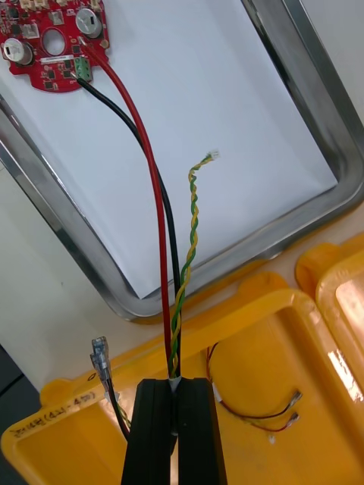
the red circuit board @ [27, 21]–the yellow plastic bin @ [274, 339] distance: 36 centimetres.
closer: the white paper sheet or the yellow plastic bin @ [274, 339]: The white paper sheet.
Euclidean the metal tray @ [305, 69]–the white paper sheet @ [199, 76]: 8 centimetres.
